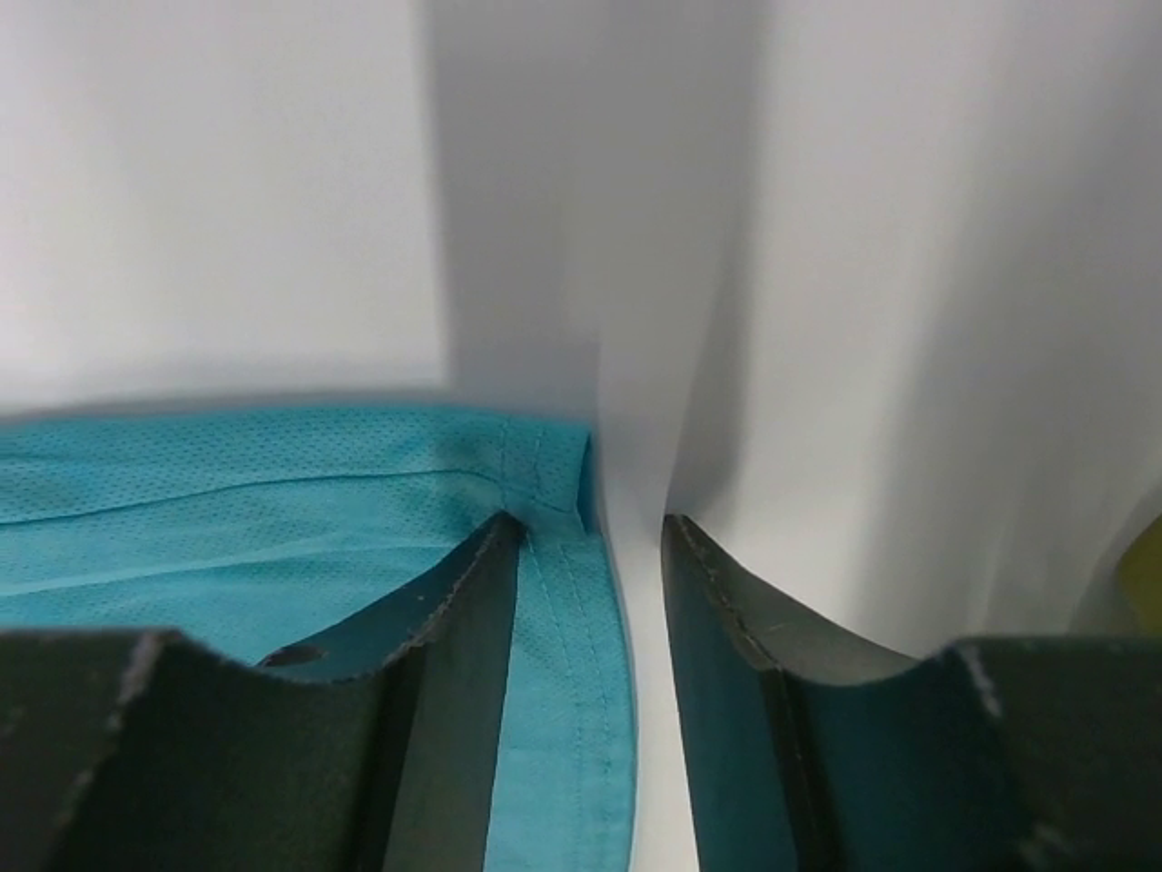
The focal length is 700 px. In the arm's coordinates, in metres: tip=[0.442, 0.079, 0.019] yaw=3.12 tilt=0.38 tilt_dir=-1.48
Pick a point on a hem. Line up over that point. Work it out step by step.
Hem: at (572, 636)
Going straight down, the gripper lands at: (579, 497)
Gap right in the image ≈ -0.002 m
Gap up in the image ≈ -0.041 m
Image right, in the arm's axes = (cos(yaw), sin(yaw)) = (cos(3.12), sin(3.12)) = (-1.000, 0.022)
Image up, in the arm's axes = (-sin(yaw), cos(yaw)) = (-0.022, -1.000)
Move = gap right × image right + gap up × image up = -0.002 × (-1.000, 0.022) + (-0.041) × (-0.022, -1.000) = (0.003, 0.041) m
Target = tip + move = (0.442, 0.079) + (0.003, 0.041) = (0.445, 0.120) m
Distance to move = √(0.003² + 0.041²) = 0.041 m
Lined up before the move (within 0.02 m)? 0.041 ≥ 0.02, so no
